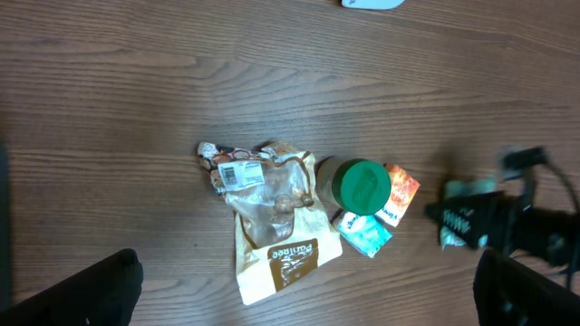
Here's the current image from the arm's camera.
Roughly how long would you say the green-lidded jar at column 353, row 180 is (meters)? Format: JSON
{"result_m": 0.097}
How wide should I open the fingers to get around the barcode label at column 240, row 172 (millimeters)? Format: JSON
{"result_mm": 47}
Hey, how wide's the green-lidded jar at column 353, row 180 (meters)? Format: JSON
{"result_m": 0.061}
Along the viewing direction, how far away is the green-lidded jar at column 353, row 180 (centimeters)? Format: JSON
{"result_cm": 33.7}
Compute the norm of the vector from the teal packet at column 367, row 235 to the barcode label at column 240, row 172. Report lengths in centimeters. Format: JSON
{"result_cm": 19.9}
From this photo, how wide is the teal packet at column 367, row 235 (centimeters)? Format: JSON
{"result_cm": 4.9}
